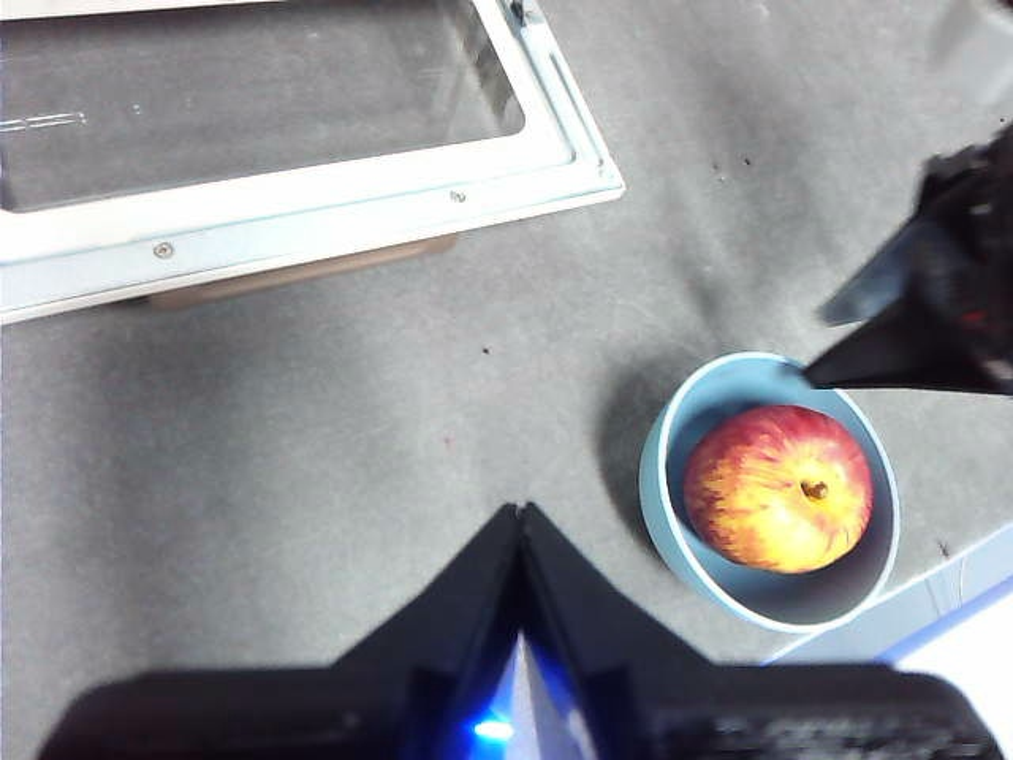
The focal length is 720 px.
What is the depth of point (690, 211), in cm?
41.4
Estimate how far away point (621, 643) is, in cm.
8.2
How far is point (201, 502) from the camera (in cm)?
28.5
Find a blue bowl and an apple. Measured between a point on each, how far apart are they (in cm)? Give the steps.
Blue bowl: at (808, 602), depth ≈ 32.0 cm
Apple: at (776, 483), depth ≈ 30.3 cm
Gap across the image ≈ 5.9 cm
Depth gap = 32.0 - 30.3 = 1.7 cm
Total distance = √(gap across the image² + depth gap²) = √(5.9² + 1.7²) = 6.1 cm
